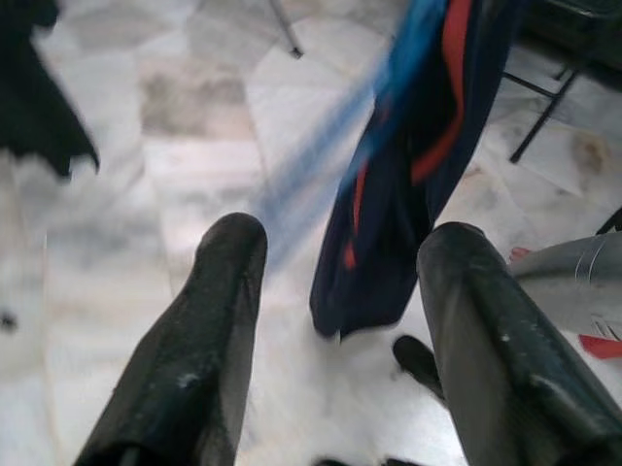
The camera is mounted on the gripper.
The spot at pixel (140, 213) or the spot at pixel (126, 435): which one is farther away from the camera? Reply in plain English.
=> Comparing the spot at pixel (126, 435) and the spot at pixel (140, 213), the more distant object is the spot at pixel (140, 213).
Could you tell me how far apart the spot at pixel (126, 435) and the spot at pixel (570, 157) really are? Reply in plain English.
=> The Euclidean distance from the spot at pixel (126, 435) to the spot at pixel (570, 157) measures 1.358 metres.
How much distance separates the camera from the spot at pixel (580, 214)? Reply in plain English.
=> The spot at pixel (580, 214) has a depth from the camera of 1.048 metres.
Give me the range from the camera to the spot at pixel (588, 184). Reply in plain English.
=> The spot at pixel (588, 184) appears at a camera distance of 1.099 metres.
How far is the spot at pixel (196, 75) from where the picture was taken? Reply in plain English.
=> From the viewpoint of this photo, the spot at pixel (196, 75) is 1.188 metres away.
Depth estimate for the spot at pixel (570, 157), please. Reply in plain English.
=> Judging by eye, the spot at pixel (570, 157) is 1.140 metres from the camera.
